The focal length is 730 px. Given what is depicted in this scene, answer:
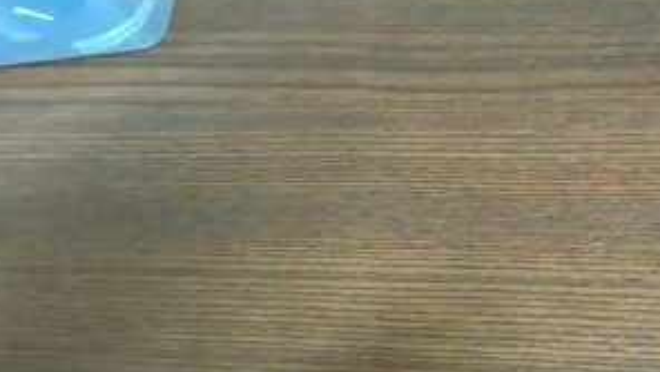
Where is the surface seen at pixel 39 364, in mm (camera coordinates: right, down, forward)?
(-85, 52, 213)

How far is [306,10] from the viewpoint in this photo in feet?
0.922

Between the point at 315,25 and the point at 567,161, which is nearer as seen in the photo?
the point at 567,161

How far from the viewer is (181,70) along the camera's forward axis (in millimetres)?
273

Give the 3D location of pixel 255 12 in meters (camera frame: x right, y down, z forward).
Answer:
(-0.028, -0.066, 0.285)

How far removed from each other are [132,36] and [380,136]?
0.336ft

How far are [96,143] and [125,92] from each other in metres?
0.024

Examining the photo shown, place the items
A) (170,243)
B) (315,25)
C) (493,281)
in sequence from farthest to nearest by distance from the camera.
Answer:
(315,25), (170,243), (493,281)

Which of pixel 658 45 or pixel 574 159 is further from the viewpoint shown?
pixel 658 45

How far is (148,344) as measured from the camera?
8.30 inches

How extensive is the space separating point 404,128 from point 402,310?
0.218 feet

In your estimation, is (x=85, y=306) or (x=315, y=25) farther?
(x=315, y=25)

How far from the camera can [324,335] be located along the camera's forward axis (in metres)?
0.204

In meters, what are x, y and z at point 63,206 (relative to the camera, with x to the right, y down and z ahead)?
(-0.088, 0.007, 0.245)

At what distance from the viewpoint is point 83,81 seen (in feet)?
0.913

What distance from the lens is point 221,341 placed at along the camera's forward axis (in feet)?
0.681

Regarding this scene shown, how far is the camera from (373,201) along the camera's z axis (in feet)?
0.743

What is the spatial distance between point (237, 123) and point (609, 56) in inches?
5.10

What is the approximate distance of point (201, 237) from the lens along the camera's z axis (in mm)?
229

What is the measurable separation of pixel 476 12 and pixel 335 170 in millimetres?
84

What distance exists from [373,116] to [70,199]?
105 mm

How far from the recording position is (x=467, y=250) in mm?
211

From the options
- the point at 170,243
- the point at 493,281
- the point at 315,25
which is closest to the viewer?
the point at 493,281
